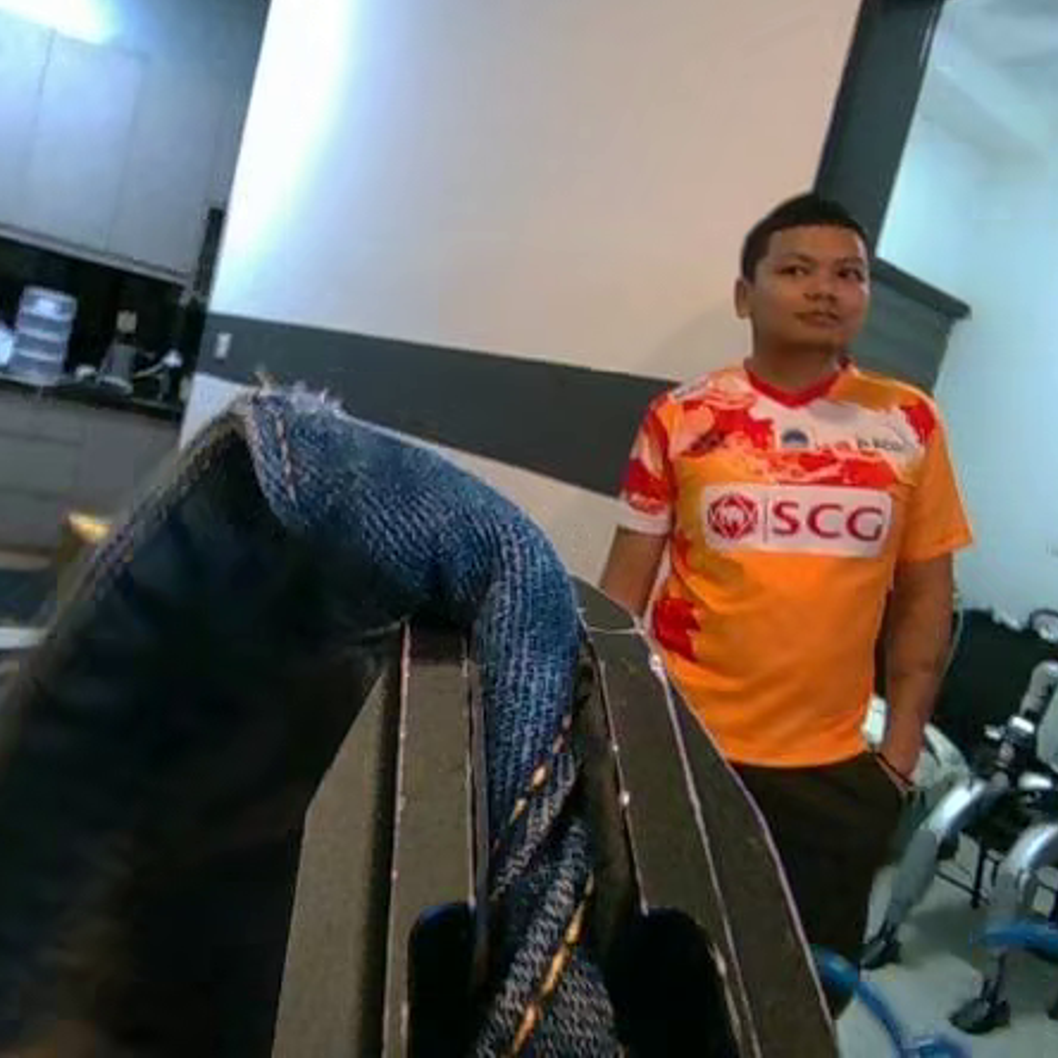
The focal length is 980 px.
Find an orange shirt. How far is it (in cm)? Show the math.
Pixel: (797, 570)
Opposite edges: (757, 380), (853, 754)
Size in the image = √((853 - 757)² + (754 - 380)²) = 386 px
Actual size ≈ 47.9 cm
Depth = focal length · actual size / size in the image = 980 · 47.9 / 386 = 121.6 cm
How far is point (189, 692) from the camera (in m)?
0.114
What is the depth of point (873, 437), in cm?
117.6
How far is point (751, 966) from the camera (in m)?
0.061
